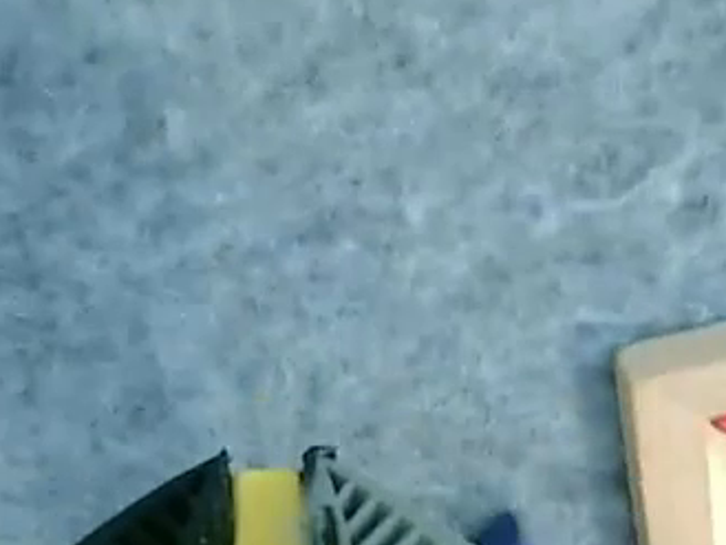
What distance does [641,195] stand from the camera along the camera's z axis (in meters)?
0.13

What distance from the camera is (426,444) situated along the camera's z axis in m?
0.15

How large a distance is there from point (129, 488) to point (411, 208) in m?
0.06

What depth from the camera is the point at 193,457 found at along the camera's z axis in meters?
0.15

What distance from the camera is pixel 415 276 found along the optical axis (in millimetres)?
134

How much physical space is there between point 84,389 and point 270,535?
0.124ft

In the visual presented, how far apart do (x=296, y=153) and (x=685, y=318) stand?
58 mm

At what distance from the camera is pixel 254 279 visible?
133 mm

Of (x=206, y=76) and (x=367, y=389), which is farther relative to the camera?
(x=367, y=389)

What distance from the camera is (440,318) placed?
13.7 cm

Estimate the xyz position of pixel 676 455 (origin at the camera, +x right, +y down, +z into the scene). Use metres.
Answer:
(0.043, 0.025, 0.140)

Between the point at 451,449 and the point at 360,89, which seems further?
the point at 451,449

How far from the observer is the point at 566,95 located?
123 millimetres

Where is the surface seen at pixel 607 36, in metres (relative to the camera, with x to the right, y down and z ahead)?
(0.028, -0.027, 0.120)

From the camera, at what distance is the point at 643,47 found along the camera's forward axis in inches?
4.74

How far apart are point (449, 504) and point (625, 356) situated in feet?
0.12

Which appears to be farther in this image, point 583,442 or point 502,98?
point 583,442

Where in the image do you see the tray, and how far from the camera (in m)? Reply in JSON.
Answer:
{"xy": [665, 473], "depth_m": 0.142}
